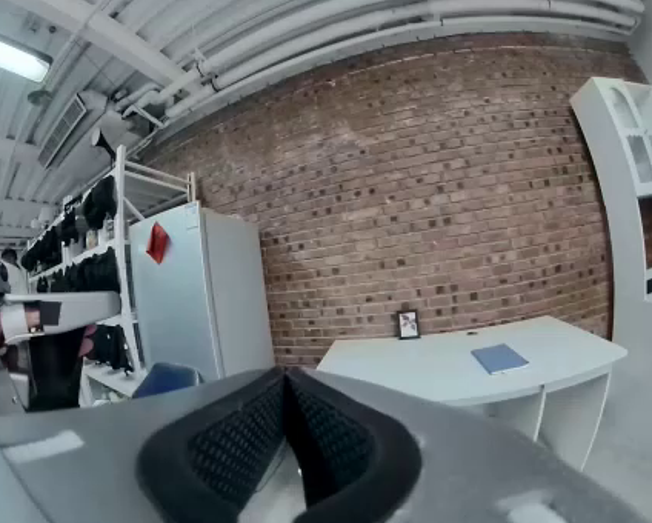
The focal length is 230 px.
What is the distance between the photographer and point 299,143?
1355 mm

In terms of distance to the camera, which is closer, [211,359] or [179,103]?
[211,359]

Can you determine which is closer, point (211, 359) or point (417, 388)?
point (417, 388)

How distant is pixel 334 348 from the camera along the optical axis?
1.196 metres

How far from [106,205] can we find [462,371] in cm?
174.5

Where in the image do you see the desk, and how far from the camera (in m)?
(454, 373), 0.764 m

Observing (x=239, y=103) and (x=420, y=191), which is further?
(x=239, y=103)

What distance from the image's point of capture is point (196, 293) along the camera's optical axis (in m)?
0.832

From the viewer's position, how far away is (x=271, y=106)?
1392mm

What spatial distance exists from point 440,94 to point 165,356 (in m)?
2.043

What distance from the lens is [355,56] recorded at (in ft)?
4.122

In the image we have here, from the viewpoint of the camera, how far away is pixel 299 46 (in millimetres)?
1075

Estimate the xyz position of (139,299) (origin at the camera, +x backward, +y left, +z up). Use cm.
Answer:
(-91.5, 90.9, -19.8)

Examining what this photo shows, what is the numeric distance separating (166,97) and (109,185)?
2.597 feet

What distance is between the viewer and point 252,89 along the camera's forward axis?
4.605 ft

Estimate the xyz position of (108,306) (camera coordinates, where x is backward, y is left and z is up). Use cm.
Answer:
(-13.5, 17.0, -3.9)

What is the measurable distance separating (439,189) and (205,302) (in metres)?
1.265

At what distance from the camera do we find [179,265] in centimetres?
84.5
